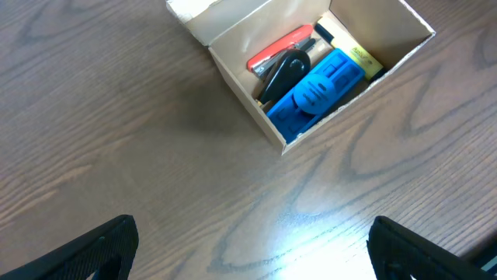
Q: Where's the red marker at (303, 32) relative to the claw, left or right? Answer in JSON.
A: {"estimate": "right"}
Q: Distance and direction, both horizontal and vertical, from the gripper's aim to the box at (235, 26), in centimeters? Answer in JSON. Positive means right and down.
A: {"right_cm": -1.6, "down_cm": -6.3}
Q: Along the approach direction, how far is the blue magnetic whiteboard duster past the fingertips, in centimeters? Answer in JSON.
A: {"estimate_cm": 23.5}
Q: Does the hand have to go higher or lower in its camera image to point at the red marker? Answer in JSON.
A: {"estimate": "up"}
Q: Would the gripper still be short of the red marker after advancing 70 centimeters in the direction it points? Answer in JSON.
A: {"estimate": false}
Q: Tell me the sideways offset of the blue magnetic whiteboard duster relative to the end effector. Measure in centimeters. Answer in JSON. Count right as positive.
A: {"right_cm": 6.9}
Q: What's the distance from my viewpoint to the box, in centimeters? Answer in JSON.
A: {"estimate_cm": 26.7}
